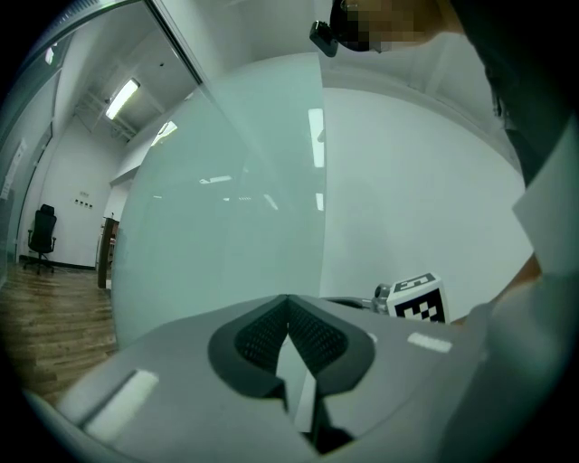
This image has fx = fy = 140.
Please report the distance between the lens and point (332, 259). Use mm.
466 mm.
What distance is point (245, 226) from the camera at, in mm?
494 mm.
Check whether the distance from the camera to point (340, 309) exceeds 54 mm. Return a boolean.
True
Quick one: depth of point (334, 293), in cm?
43.5 cm.
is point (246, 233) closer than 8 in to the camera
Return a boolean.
False
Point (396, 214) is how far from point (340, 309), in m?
0.545 m.
